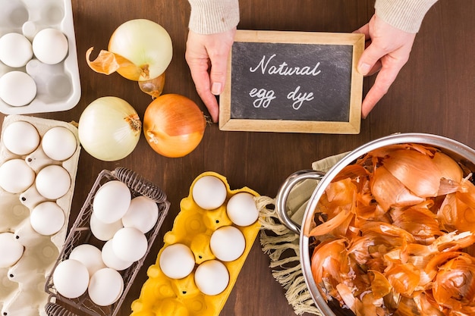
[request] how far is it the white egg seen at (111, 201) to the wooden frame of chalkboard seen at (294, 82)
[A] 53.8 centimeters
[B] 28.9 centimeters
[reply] [B]
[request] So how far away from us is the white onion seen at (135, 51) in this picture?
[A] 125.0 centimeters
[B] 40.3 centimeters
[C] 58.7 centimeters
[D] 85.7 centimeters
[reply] [D]
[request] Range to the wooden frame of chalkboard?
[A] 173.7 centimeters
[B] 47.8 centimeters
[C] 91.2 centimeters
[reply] [C]
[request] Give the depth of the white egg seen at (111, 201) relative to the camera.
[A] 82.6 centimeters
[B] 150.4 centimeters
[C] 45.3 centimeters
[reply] [A]
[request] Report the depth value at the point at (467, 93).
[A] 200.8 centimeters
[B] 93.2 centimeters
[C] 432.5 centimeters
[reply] [B]
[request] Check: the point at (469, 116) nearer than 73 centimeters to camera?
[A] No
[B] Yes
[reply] [A]
